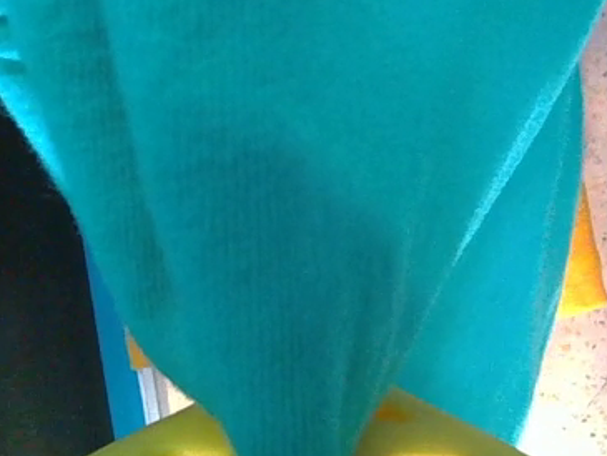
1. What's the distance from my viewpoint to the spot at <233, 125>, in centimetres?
about 6.6 centimetres
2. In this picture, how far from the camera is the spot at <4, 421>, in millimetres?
about 421 millimetres
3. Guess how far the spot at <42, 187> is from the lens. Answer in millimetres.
about 460 millimetres
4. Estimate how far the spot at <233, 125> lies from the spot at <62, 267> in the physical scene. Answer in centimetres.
about 44.0 centimetres
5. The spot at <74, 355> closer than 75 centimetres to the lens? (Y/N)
Y
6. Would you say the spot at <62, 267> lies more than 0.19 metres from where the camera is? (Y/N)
Y
